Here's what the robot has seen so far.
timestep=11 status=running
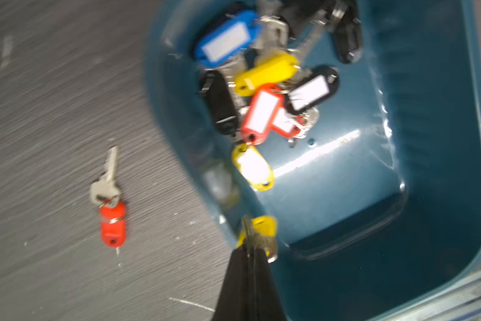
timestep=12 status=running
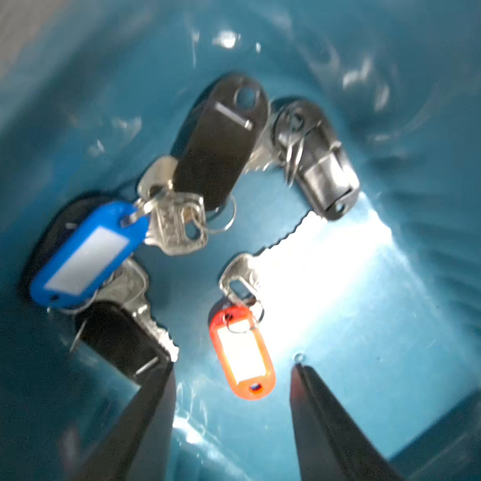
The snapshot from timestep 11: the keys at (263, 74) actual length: 4.7cm
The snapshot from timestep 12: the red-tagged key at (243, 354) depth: 12.0cm
